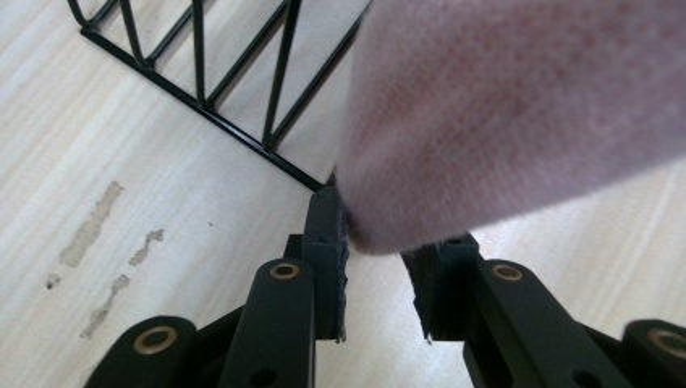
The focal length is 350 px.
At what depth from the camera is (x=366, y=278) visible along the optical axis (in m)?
0.15

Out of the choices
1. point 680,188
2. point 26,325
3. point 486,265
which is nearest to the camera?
point 486,265

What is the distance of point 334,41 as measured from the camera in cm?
16.2

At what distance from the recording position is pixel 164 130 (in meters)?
0.15

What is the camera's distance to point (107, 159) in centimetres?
15.1

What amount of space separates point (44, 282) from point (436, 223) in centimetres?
16.4

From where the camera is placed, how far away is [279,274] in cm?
7.4

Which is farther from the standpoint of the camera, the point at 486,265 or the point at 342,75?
the point at 342,75

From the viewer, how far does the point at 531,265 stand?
0.16 metres

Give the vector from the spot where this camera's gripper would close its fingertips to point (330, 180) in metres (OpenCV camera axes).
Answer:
(-0.015, -0.014, 0.041)

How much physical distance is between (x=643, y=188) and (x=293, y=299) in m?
0.18

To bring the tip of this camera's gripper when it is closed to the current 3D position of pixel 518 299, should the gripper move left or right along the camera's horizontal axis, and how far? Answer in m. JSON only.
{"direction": "right", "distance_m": 0.022}

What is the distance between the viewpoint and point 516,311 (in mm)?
61

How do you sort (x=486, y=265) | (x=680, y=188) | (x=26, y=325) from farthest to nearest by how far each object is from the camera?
(x=680, y=188) > (x=26, y=325) > (x=486, y=265)

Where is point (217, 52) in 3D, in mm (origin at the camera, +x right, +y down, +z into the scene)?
(-57, -65, 159)

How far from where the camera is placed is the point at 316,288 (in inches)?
3.03

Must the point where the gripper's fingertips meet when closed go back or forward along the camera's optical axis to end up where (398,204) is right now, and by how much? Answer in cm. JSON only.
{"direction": "back", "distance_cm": 3.7}

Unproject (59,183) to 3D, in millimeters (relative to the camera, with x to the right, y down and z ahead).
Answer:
(-122, -5, 149)

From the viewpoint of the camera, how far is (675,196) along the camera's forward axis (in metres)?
0.16

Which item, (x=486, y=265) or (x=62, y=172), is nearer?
(x=486, y=265)

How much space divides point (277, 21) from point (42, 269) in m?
0.15

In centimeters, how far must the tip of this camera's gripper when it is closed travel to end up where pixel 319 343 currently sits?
6.9

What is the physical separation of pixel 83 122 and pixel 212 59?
63mm

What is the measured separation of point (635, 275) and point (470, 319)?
0.13 m

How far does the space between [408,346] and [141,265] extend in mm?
118

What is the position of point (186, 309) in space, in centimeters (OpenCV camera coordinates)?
(-6.5, 4.8, 14.6)
